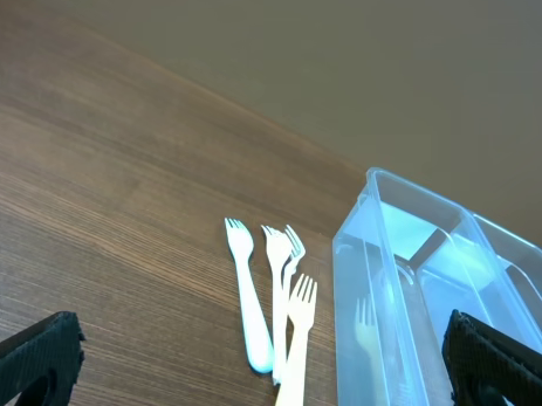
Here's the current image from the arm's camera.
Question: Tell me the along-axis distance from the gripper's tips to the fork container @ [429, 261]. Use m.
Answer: 0.314 m from the fingertips.

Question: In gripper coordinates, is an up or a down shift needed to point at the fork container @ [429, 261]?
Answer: Move down.

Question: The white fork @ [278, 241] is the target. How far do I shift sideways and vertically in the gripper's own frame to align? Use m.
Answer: Go 0.013 m right and 0.131 m down.

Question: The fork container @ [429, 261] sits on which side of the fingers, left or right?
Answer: Hmm, right.

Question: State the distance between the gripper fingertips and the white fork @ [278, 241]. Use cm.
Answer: approx 27.7 cm

